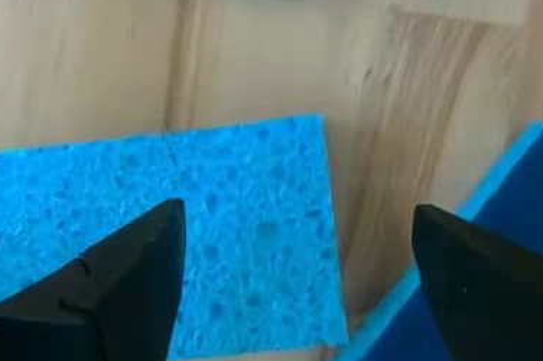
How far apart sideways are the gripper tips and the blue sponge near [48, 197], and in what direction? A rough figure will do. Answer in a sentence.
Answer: The arm's lateral step to align the jaws with the blue sponge near [48, 197] is 0.07 m to the left.
